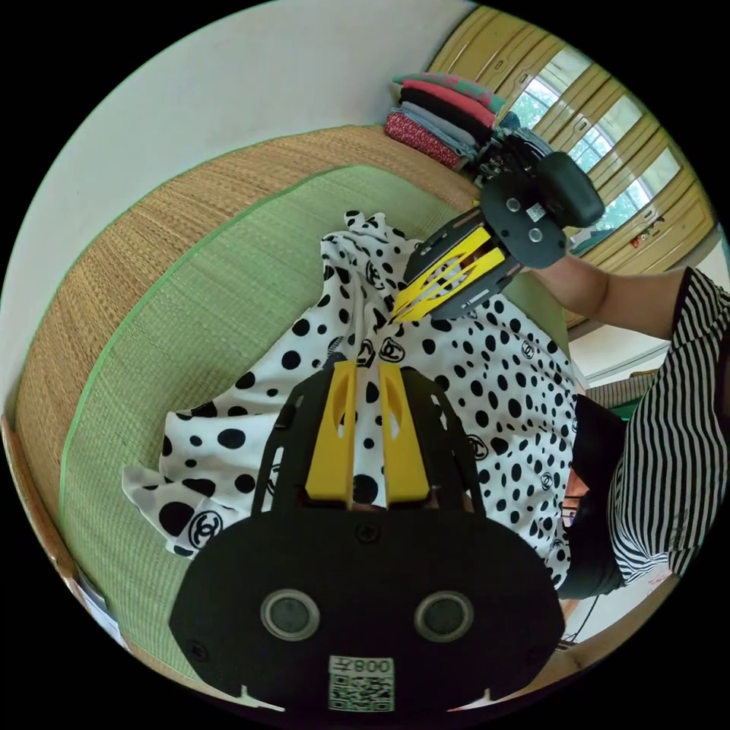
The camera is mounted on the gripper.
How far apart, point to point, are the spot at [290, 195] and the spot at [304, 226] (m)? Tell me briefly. The spot at [304, 226] lies at a distance from the spot at [290, 195] of about 0.091 m.
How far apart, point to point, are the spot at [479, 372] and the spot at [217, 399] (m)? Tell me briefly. The spot at [217, 399] lies at a distance from the spot at [479, 372] of about 0.292 m.
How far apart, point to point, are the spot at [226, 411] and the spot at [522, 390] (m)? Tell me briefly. The spot at [522, 390] lies at a distance from the spot at [226, 411] of about 0.379 m.
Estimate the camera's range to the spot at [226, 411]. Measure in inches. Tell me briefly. From the viewpoint of this photo, the spot at [226, 411] is 6.0 in away.
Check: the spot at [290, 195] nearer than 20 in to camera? yep
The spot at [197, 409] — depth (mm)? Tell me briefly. In camera coordinates, the spot at [197, 409] has a depth of 140 mm.
